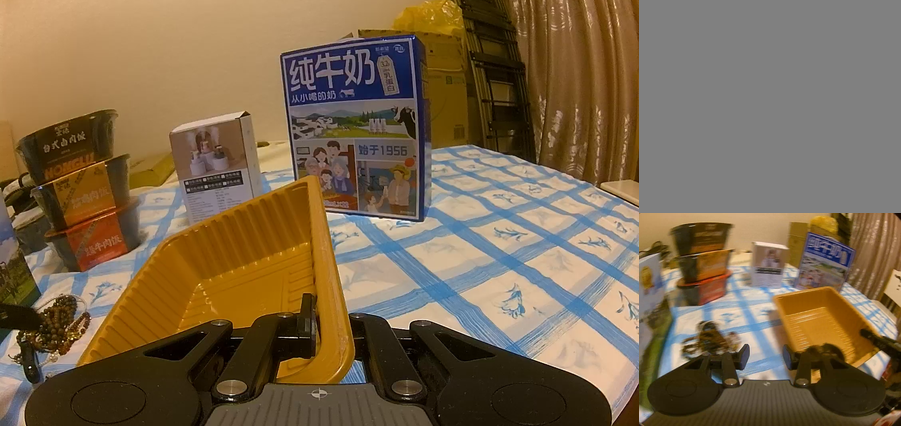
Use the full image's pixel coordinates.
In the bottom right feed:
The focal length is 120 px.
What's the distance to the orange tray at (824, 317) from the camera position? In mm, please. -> 363
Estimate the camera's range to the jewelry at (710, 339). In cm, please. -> 24
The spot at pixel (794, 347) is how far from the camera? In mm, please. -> 221
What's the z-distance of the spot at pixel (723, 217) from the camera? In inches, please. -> 31
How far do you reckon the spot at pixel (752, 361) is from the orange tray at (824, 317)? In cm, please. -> 26
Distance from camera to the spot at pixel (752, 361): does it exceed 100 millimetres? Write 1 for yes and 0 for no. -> 1
